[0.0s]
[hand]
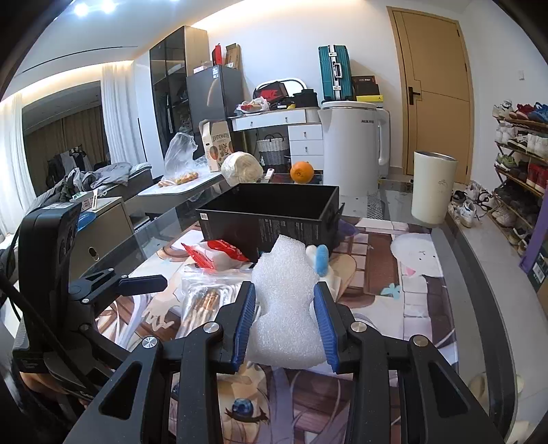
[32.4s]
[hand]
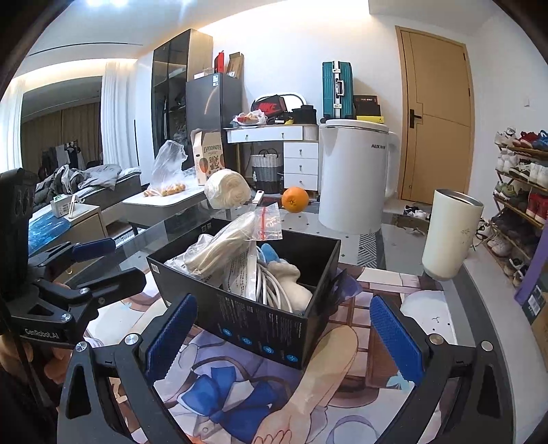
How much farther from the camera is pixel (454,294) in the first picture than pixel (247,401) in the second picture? 54 millimeters
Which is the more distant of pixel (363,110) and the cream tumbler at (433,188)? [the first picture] pixel (363,110)
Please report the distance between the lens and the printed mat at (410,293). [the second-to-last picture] 200 millimeters
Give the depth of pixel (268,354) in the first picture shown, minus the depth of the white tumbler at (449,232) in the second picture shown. -131 millimeters
